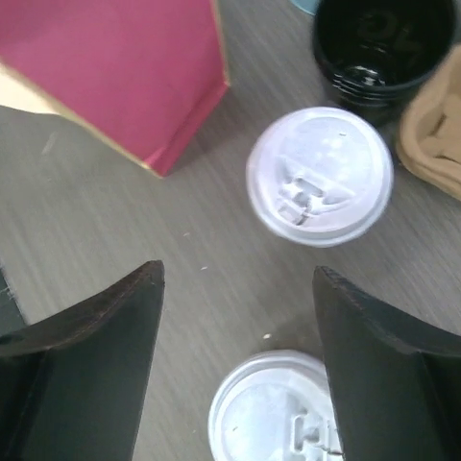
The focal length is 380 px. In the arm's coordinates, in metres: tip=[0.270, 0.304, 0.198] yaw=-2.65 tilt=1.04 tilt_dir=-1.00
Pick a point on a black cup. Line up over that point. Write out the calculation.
Black cup: at (377, 48)
Where the gripper would land: (265, 284)
Offset right in the image: about 0.093 m
Offset up in the image: about 0.187 m
Image right, in the arm's axes = (cos(yaw), sin(yaw)) = (cos(-2.65), sin(-2.65)) = (-0.882, -0.472)
Image up, in the arm's axes = (-sin(yaw), cos(yaw)) = (0.472, -0.882)
Move = offset right * image right + offset up * image up = 0.093 * (-0.882, -0.472) + 0.187 * (0.472, -0.882) = (0.006, -0.209) m
Target = tip + move = (0.270, 0.304) + (0.006, -0.209) = (0.276, 0.095) m
Length of the move = sqrt(0.006^2 + (-0.209)^2) = 0.209 m
Already lined up (within 0.02 m)? 0.209 >= 0.02, so no
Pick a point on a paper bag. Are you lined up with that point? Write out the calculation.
Paper bag: at (133, 69)
Where the gripper would land: (265, 284)
Offset right in the image: about -0.070 m
Offset up in the image: about 0.122 m
Image right, in the arm's axes = (cos(yaw), sin(yaw)) = (cos(-2.65), sin(-2.65)) = (-0.882, -0.472)
Image up, in the arm's axes = (-sin(yaw), cos(yaw)) = (0.472, -0.882)
Move = offset right * image right + offset up * image up = -0.070 * (-0.882, -0.472) + 0.122 * (0.472, -0.882) = (0.119, -0.075) m
Target = tip + move = (0.270, 0.304) + (0.119, -0.075) = (0.389, 0.229) m
Length of the move = sqrt(0.119^2 + (-0.075)^2) = 0.141 m
Lined up (within 0.02 m)? 0.141 >= 0.02, so no
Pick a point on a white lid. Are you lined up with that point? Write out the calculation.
White lid: at (320, 167)
Where the gripper would land: (265, 284)
Offset right in the image: about 0.040 m
Offset up in the image: about 0.069 m
Image right, in the arm's axes = (cos(yaw), sin(yaw)) = (cos(-2.65), sin(-2.65)) = (-0.882, -0.472)
Image up, in the arm's axes = (-sin(yaw), cos(yaw)) = (0.472, -0.882)
Move = offset right * image right + offset up * image up = 0.040 * (-0.882, -0.472) + 0.069 * (0.472, -0.882) = (-0.003, -0.080) m
Target = tip + move = (0.270, 0.304) + (-0.003, -0.080) = (0.267, 0.224) m
Length of the move = sqrt((-0.003)^2 + (-0.080)^2) = 0.080 m
Lined up (within 0.02 m)? 0.080 >= 0.02, so no
